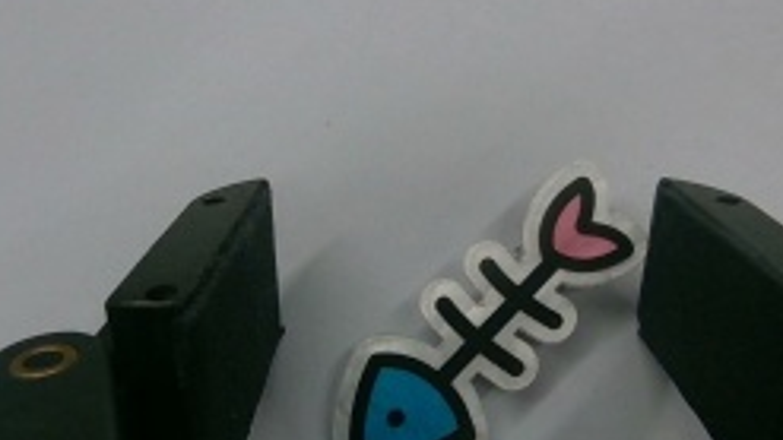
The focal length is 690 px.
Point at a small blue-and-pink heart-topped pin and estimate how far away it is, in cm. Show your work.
Location: (410, 425)
Edge pixels: (432, 281), (523, 383)
Size in pixels = √((523 - 432)² + (383 - 281)²) = 137 px
Actual size ≈ 2.0 cm
Distance = focal length · actual size / size in pixels = 690 · 2.0 / 137 = 10.1 cm
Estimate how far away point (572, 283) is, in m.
0.104
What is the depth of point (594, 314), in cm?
10.5
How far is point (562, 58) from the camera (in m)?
0.126
